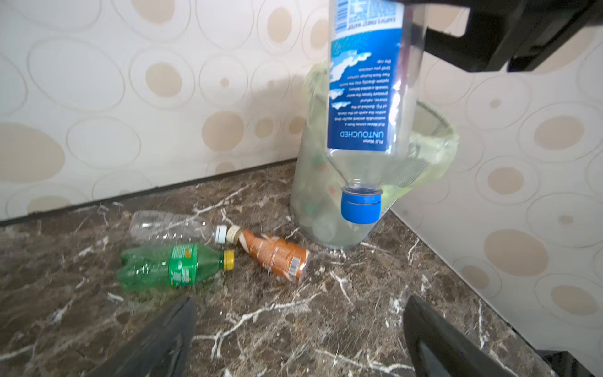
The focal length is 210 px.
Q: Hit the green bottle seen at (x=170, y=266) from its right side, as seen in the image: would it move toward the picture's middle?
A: no
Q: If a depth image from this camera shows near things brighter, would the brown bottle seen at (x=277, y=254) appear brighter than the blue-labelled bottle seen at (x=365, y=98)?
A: no
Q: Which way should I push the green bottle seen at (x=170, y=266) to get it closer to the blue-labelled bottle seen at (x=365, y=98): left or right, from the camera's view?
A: right
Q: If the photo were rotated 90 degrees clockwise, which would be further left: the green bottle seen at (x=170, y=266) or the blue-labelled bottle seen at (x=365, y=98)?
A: the green bottle
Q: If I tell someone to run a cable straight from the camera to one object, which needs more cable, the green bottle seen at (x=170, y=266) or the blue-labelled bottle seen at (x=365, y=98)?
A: the green bottle
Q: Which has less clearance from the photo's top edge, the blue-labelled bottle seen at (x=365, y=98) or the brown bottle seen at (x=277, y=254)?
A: the blue-labelled bottle
